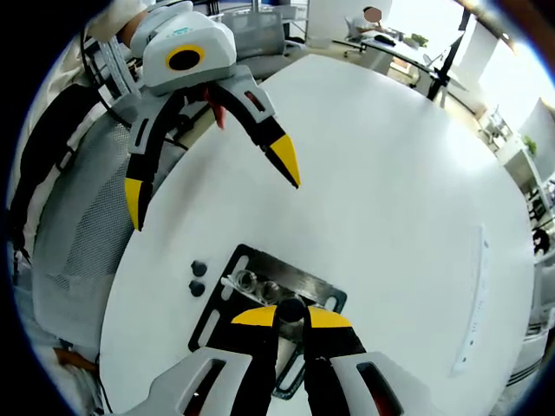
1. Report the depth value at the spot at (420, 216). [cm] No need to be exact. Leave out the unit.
22
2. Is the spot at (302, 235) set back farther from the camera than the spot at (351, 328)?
yes
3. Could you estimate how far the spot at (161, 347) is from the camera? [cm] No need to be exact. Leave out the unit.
16
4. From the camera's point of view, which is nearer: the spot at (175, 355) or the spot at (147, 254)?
spot at (175, 355)
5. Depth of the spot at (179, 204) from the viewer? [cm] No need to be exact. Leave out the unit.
23
